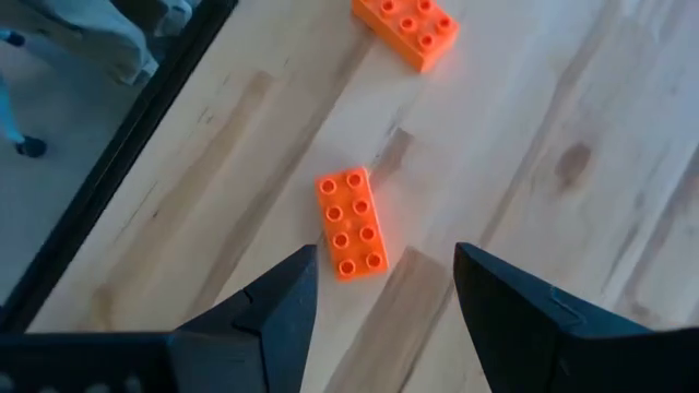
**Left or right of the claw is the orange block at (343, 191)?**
Looks like left.

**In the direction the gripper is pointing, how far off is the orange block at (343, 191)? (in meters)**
Still 0.107m.

